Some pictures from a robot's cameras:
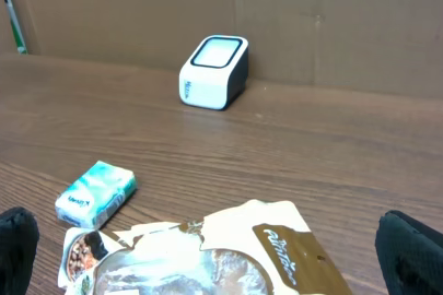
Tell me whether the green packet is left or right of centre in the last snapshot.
left
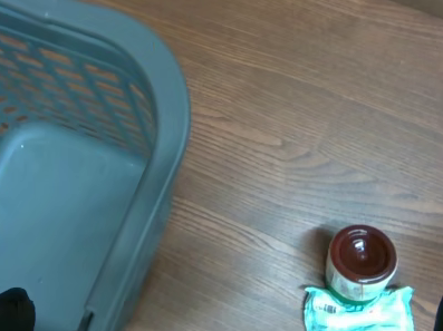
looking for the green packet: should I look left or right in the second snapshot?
right
